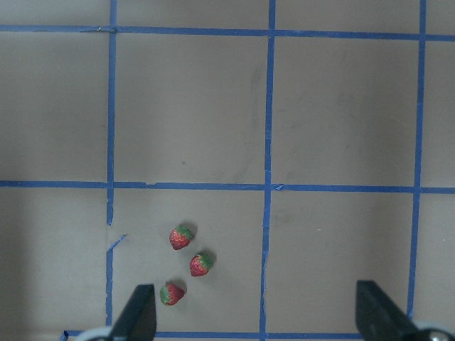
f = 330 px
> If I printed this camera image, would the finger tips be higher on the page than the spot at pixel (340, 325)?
Yes.
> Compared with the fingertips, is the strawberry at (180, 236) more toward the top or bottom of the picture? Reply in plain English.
The strawberry at (180, 236) is nearer the top of the picture than the fingertips.
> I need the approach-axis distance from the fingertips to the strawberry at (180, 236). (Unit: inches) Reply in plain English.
Along the tool axis, the strawberry at (180, 236) sits beyond the tool tip by 12.6 inches.
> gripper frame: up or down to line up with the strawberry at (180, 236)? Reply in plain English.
In the tool frame, pointing straight at the strawberry at (180, 236) requires the gripper to move down.
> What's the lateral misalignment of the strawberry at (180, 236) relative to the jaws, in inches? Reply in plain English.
In the left-right direction, the strawberry at (180, 236) is displaced from the claw by 3.4 inches left.
